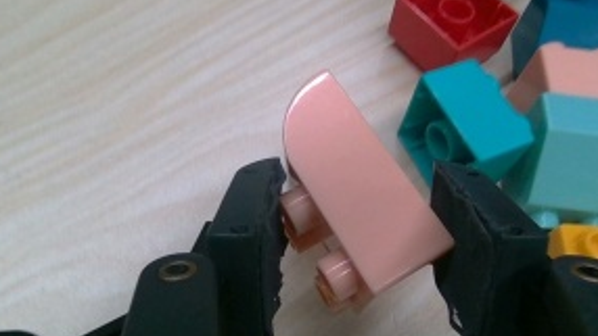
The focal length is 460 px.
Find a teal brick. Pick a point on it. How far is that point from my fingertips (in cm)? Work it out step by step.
Where the fingertips would meet: pixel (358, 205), depth ≈ 11.4 cm
Teal brick: pixel (463, 122), depth ≈ 12.5 cm
Ahead = object depth - fingertip depth = 12.5 - 11.4 = 1.1 cm
Right of the fingertips ≈ 3.0 cm
Down from the fingertips ≈ -2.2 cm
Total distance = √(ahead² + right² + down²) = √(1.1² + 3.0² + (-2.2)²) = 3.9 cm
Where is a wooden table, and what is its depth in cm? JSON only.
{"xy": [65, 82], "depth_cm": 16.2}
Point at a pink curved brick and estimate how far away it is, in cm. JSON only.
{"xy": [352, 184], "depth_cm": 9.2}
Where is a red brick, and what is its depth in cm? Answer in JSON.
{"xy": [452, 19], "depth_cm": 15.8}
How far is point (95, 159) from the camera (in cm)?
14.9
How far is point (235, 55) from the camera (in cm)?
17.2
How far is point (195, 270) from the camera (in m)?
0.071
